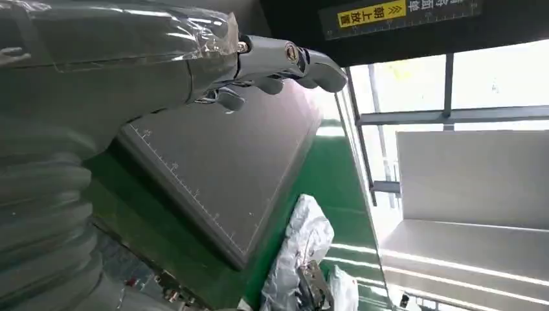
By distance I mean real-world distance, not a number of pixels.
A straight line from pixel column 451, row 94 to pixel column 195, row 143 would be 2.81 m long.
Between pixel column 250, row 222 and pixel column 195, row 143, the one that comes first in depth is pixel column 195, row 143.
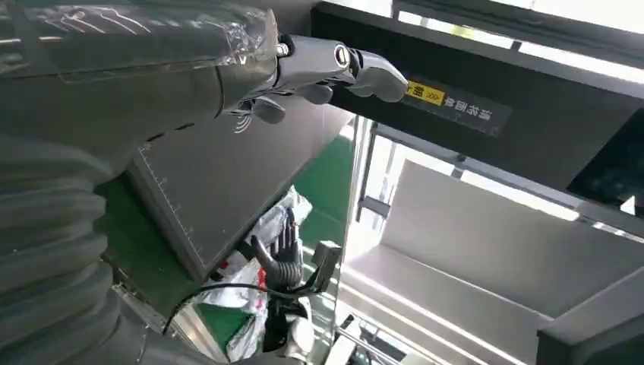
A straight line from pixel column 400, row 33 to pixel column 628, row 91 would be 0.24 m long.
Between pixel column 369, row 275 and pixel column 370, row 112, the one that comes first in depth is pixel column 370, row 112.
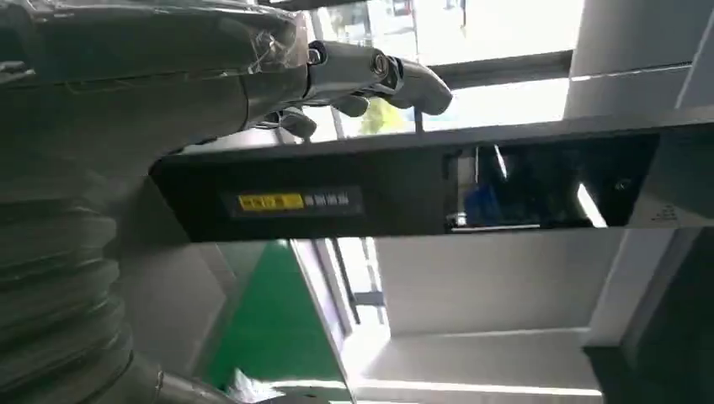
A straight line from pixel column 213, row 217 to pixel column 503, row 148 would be 0.39 m long.
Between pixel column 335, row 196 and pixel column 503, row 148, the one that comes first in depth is pixel column 503, row 148.
